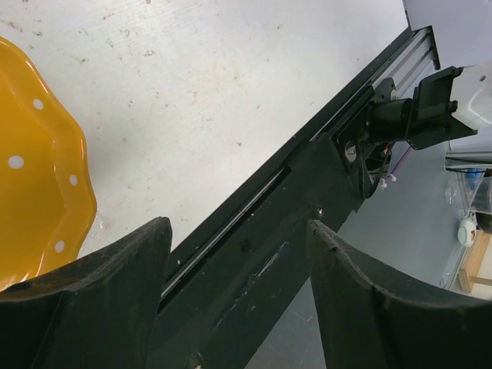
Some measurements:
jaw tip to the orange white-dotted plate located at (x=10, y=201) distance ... 0.137 m
